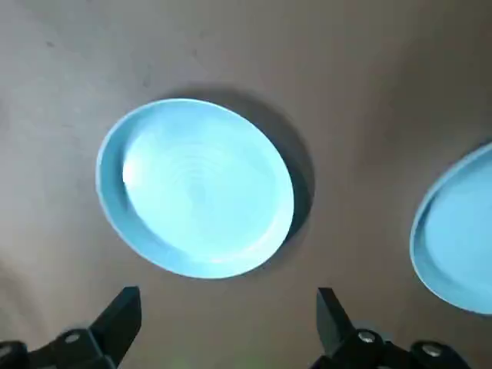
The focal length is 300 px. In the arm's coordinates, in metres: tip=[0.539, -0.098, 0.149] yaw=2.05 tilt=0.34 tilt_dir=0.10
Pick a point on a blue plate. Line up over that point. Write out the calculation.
Blue plate: pixel (195, 191)
Going straight down, the gripper lands at: (258, 181)
Gap right in the picture ≈ -0.063 m
Gap up in the picture ≈ -0.016 m
Picture right, in the arm's axes = (cos(yaw), sin(yaw)) = (cos(2.05), sin(2.05)) = (-0.461, 0.887)
Picture up, in the arm's axes = (-sin(yaw), cos(yaw)) = (-0.887, -0.461)
Move = gap right · picture right + gap up · picture up = -0.063 · (-0.461, 0.887) + (-0.016) · (-0.887, -0.461) = (0.043, -0.049) m
Target = tip + move = (0.539, -0.098) + (0.043, -0.049) = (0.582, -0.147) m
Distance to move = √(0.043² + (-0.049)²) = 0.065 m
Already lined up (within 0.02 m)? 0.065 ≥ 0.02, so no
